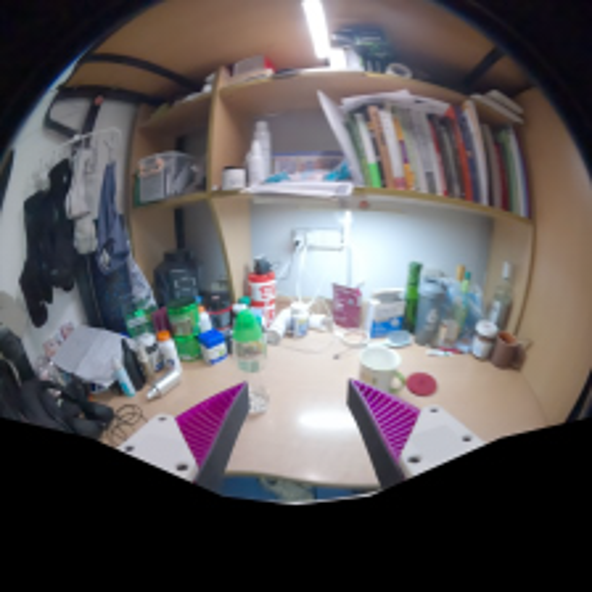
**Question:** ok so pixel <218, 257> and pixel <154, 136>, which one is further away from the camera in this shot
**Answer:** The more distant is pixel <218, 257>.

**Question:** Looking at this photo, would you say pixel <109, 212> is nearer to the camera than pixel <297, 440>? (Y/N)
**Answer:** N

**Question:** Estimate how far from the lens pixel <302, 270> is. Answer in centimetres.
**Answer:** Roughly 96.5 cm.

**Question:** What is the distance between the camera and pixel <173, 244> in centimetres?
**Answer:** Approximately 90.5 cm.

**Question:** How far into the scene is pixel <389, 360>, counting from the camera in centimetres?
**Answer:** 49.5 cm, roughly.

